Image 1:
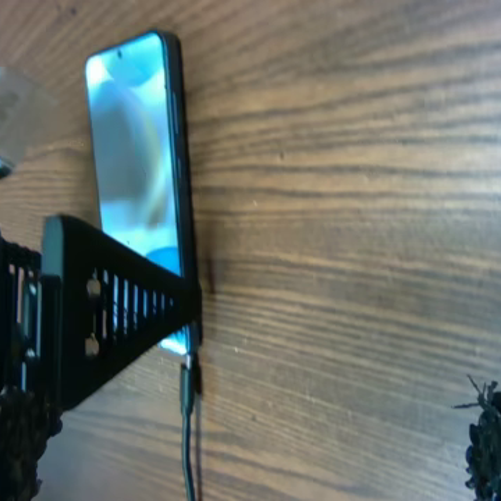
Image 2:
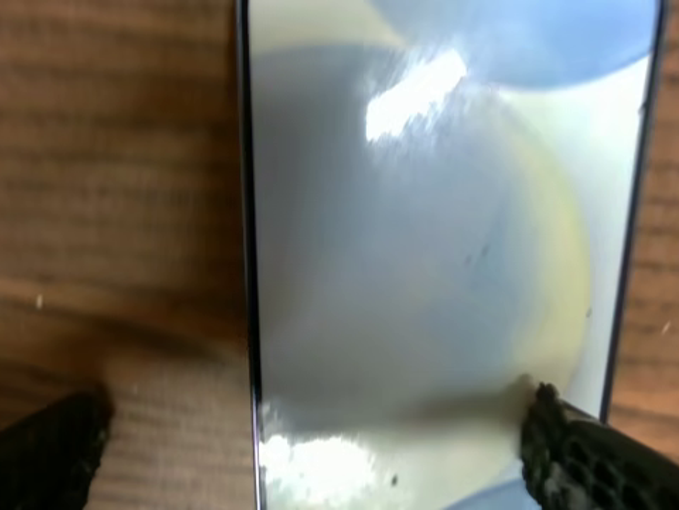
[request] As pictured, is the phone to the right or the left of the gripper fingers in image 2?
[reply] Right.
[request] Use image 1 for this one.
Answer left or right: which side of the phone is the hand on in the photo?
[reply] Right.
